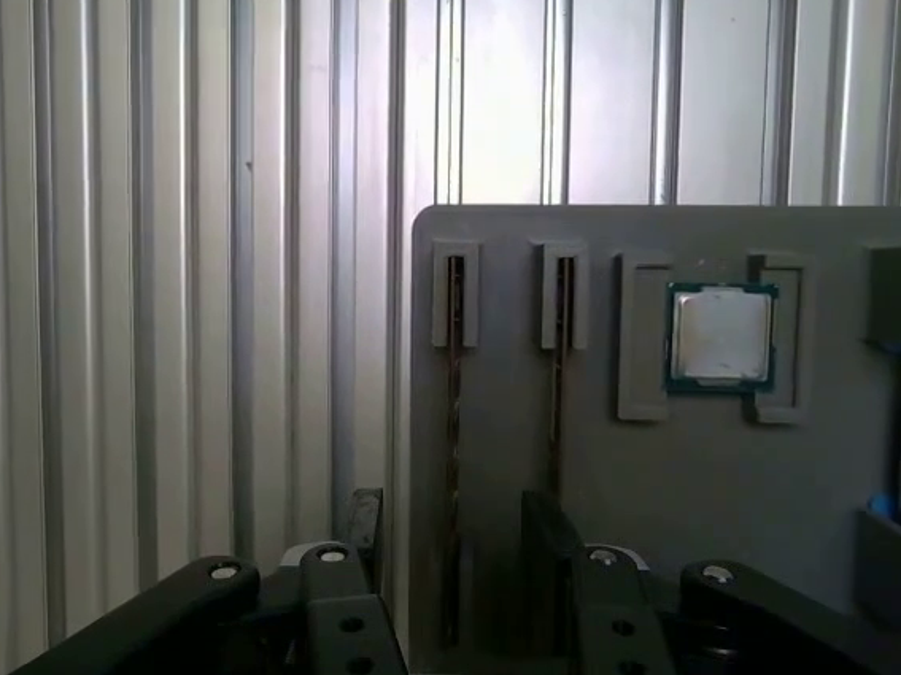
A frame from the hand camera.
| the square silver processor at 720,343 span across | 0.03 meters |
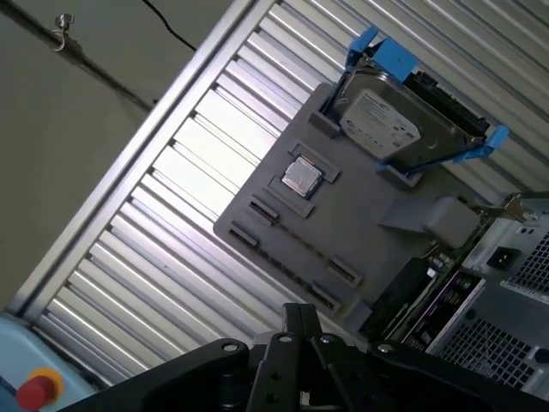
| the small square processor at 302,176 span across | 0.04 meters |
